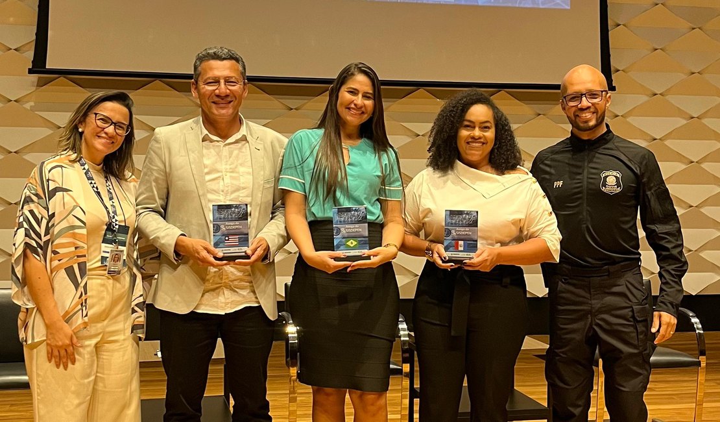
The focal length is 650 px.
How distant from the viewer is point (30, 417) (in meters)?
3.50

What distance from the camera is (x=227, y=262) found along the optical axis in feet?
7.16

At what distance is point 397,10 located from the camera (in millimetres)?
4559

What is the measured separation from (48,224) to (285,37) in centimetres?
266

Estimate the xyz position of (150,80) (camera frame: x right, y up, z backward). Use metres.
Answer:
(-1.40, 0.87, -4.35)

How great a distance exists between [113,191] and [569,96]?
1835 mm

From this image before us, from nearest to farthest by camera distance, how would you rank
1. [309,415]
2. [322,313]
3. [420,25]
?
[322,313], [309,415], [420,25]

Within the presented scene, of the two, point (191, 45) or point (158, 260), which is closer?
point (158, 260)

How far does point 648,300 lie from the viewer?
266cm

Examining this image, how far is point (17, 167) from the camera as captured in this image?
168 inches

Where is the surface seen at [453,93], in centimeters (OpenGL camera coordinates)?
(67, 84, -469)

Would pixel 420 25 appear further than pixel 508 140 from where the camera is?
Yes

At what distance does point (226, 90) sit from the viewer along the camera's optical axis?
2.30m

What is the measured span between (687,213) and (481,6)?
2239mm

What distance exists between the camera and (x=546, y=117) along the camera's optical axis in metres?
4.84

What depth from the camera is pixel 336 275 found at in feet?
7.60

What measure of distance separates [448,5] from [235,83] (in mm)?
2733

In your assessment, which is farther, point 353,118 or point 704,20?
point 704,20

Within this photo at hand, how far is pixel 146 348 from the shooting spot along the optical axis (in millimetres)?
4504

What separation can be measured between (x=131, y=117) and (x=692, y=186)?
4.31 metres

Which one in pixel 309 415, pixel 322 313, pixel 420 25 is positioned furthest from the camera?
pixel 420 25

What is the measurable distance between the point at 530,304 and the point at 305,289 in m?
2.95

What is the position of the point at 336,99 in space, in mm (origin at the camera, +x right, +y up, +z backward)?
(-86, 404, -2371)
